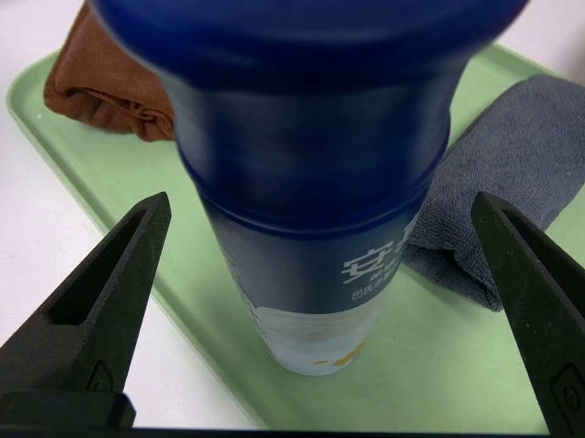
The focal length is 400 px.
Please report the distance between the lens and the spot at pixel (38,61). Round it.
Approx. 11 inches
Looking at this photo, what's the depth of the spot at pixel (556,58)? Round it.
Approx. 11 inches
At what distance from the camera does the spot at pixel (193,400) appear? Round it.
Approx. 7 inches
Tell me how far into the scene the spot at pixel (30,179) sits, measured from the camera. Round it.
Approx. 10 inches
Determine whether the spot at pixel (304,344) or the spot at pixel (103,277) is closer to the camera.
The spot at pixel (103,277)
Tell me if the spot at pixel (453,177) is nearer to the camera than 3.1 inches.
No
